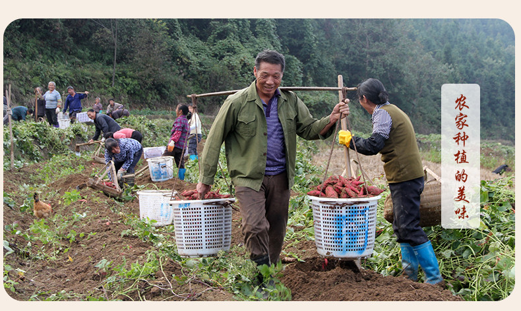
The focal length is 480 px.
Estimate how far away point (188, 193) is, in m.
4.516
